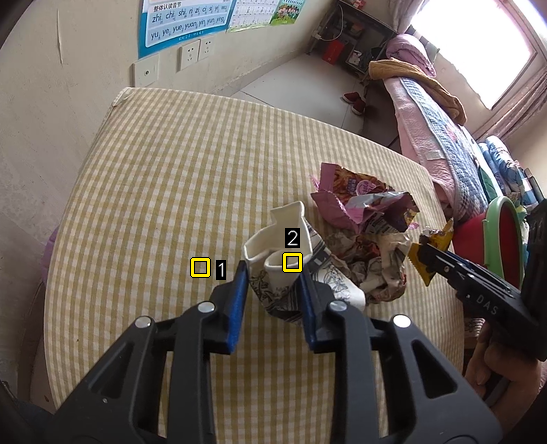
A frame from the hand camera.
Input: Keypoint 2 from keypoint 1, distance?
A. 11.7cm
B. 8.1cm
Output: B. 8.1cm
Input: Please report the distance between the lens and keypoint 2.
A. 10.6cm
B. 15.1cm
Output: A. 10.6cm
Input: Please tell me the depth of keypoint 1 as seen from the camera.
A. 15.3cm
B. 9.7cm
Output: A. 15.3cm
